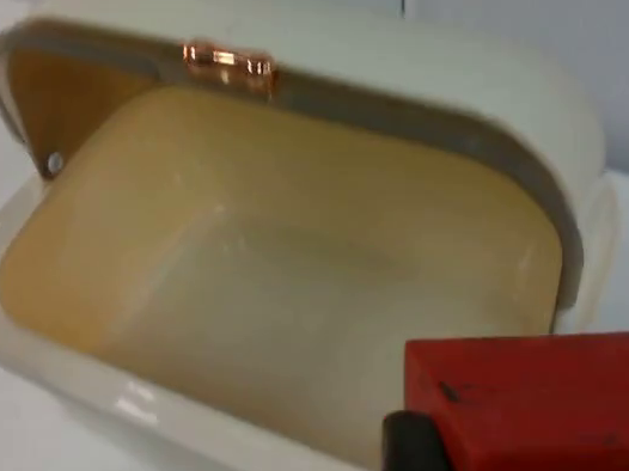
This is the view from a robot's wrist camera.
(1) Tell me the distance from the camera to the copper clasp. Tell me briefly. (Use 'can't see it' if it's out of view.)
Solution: 13.3 inches, roughly.
